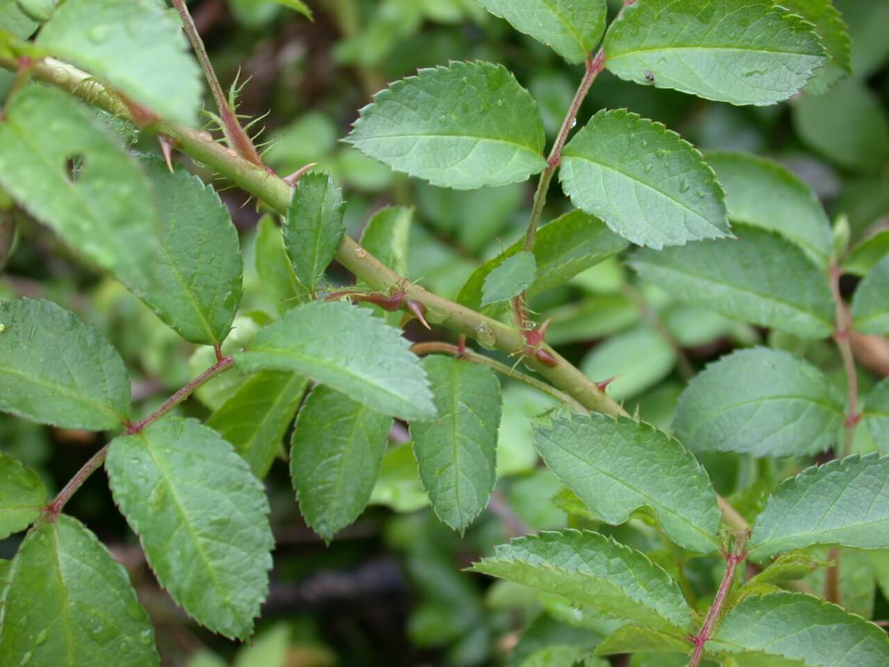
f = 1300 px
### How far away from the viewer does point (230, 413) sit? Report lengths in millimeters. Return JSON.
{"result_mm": 206}

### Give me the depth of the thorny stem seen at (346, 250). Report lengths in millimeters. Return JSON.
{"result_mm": 189}

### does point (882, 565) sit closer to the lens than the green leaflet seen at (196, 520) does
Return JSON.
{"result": false}

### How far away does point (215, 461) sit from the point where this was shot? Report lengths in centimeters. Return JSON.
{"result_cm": 17.6}

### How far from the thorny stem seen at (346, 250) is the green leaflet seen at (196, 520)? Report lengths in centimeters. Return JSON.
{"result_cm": 4.5}

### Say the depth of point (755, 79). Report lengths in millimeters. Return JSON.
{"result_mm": 183}

